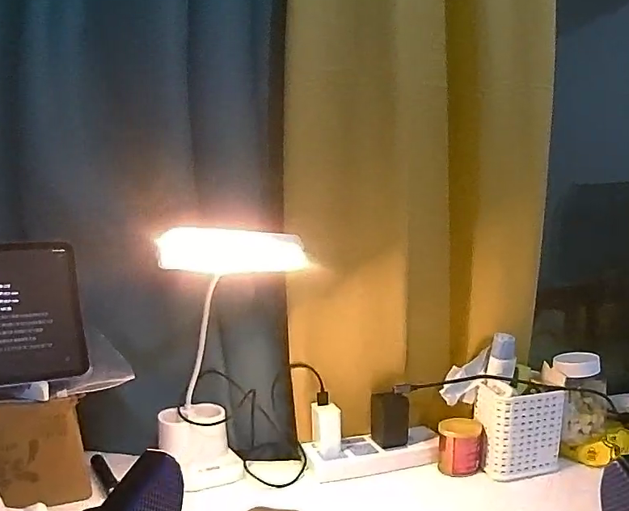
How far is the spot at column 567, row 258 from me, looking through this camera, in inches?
Close to 37.5 in.
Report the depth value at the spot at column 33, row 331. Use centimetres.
I'd estimate 47.2 cm.
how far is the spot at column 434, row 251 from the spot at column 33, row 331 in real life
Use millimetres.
Somewhere around 499 mm.
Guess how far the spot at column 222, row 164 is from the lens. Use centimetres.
Looks like 55.3 cm.
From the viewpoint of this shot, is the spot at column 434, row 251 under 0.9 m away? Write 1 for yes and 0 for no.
1
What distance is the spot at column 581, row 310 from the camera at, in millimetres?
It's about 925 mm away.
